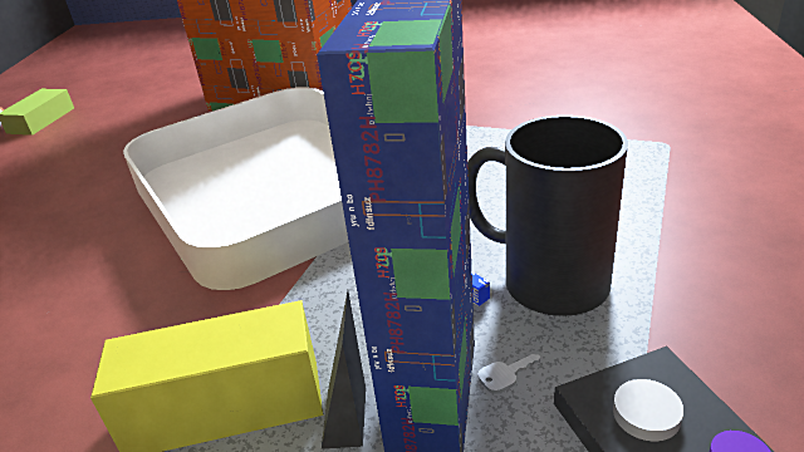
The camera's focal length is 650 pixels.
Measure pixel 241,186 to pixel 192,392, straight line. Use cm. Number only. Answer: 29.6
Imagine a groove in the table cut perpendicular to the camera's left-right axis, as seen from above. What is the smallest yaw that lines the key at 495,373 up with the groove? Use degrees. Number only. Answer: 66
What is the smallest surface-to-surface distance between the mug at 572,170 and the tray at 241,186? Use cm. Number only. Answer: 7.7
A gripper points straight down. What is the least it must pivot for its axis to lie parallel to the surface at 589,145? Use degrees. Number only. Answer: 0
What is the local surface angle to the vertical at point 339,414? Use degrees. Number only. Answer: 0
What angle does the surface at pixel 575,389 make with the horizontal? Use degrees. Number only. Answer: 0
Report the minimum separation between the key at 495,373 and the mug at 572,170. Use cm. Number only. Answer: 4.1
